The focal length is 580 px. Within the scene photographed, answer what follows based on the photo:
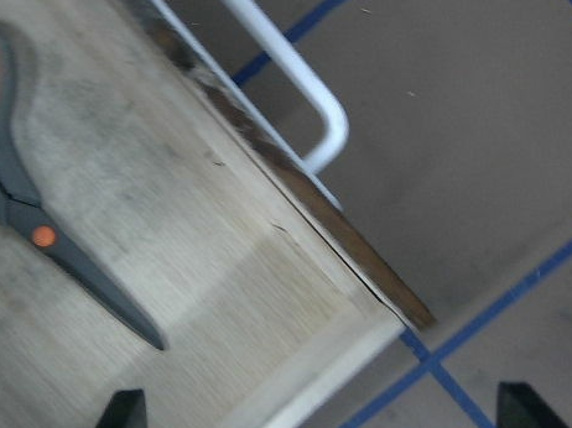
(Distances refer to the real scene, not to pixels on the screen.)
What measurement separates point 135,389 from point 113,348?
2.3 centimetres

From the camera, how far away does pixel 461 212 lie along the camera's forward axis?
1.310ft

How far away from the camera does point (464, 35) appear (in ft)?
1.253

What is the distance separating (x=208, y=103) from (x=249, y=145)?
2.3 cm

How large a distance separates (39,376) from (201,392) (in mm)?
78

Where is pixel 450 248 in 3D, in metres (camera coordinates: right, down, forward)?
(0.114, 0.023, 0.403)

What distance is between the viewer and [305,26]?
37.8cm

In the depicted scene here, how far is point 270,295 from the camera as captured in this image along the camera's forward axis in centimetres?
28.3

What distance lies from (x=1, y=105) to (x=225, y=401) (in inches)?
6.95

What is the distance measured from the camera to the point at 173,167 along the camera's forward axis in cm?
27.5

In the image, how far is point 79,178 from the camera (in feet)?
0.890

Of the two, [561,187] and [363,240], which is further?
[561,187]

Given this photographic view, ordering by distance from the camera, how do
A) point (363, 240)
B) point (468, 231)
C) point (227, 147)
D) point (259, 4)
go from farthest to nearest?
point (468, 231) → point (259, 4) → point (227, 147) → point (363, 240)

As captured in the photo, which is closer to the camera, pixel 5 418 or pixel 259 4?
pixel 5 418

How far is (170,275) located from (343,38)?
202 millimetres

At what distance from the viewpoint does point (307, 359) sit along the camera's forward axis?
27.9cm

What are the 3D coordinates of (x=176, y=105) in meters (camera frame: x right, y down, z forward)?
(-0.052, -0.052, 0.272)

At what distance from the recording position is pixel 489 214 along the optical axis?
400mm

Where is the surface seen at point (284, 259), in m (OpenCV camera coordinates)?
(-0.001, 0.022, 0.282)

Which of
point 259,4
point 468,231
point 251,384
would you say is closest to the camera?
point 251,384

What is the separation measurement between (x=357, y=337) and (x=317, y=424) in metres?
0.198

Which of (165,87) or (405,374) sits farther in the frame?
(405,374)

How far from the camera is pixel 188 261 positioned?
0.916ft
